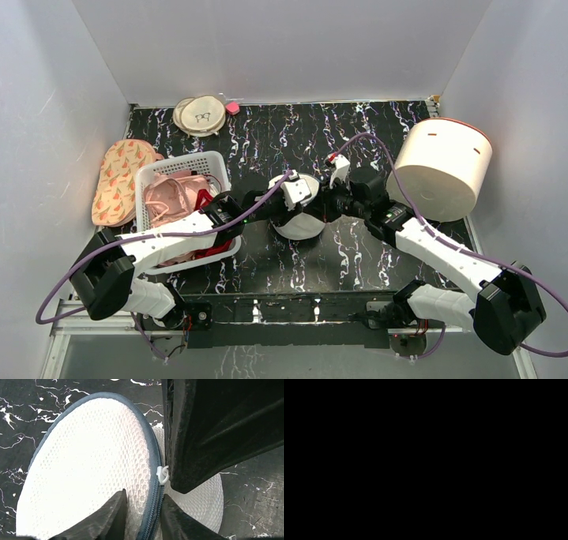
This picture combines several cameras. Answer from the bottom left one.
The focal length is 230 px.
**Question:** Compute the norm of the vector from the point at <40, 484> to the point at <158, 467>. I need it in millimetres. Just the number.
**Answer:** 107

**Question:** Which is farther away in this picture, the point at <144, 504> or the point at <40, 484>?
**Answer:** point at <40, 484>

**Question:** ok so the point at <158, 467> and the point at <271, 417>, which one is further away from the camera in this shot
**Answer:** point at <158, 467>

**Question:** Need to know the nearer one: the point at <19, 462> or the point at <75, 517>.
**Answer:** point at <75, 517>

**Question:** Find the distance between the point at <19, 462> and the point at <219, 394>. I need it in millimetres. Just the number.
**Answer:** 337

